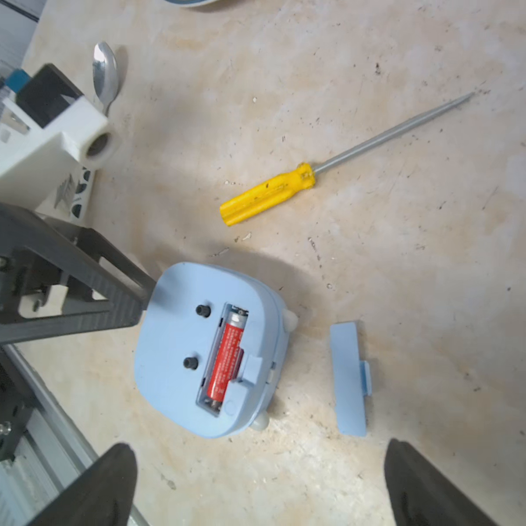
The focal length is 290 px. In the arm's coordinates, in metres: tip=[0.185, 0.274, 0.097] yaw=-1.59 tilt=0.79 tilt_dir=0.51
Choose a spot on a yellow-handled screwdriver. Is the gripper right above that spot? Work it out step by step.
Yellow-handled screwdriver: at (280, 189)
Spot straight below the gripper: (330, 400)
Offset right in the picture ≈ -0.024 m
Offset up in the picture ≈ 0.122 m
Picture right, in the arm's axes = (cos(yaw), sin(yaw)) = (cos(-1.59), sin(-1.59)) = (-0.019, -1.000)
Picture up, in the arm's axes = (-sin(yaw), cos(yaw)) = (1.000, -0.019)
Move = offset right × picture right + offset up × picture up = -0.024 × (-0.019, -1.000) + 0.122 × (1.000, -0.019) = (0.122, 0.022) m
Goal = tip + move = (0.185, 0.274) + (0.122, 0.022) = (0.307, 0.296) m
Distance to move = √(0.122² + 0.022²) = 0.124 m
Lined up (within 0.02 m)? 0.124 ≥ 0.02, so no
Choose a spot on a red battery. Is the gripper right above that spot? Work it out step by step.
Red battery: at (227, 362)
Spot straight below the gripper: (330, 400)
Offset right in the picture ≈ -0.045 m
Offset up in the picture ≈ 0.020 m
Picture right, in the arm's axes = (cos(yaw), sin(yaw)) = (cos(-1.59), sin(-1.59)) = (-0.019, -1.000)
Picture up, in the arm's axes = (-sin(yaw), cos(yaw)) = (1.000, -0.019)
Move = offset right × picture right + offset up × picture up = -0.045 × (-0.019, -1.000) + 0.020 × (1.000, -0.019) = (0.021, 0.045) m
Goal = tip + move = (0.185, 0.274) + (0.021, 0.045) = (0.206, 0.319) m
Distance to move = √(0.021² + 0.045²) = 0.050 m
Lined up (within 0.02 m)? 0.050 ≥ 0.02, so no
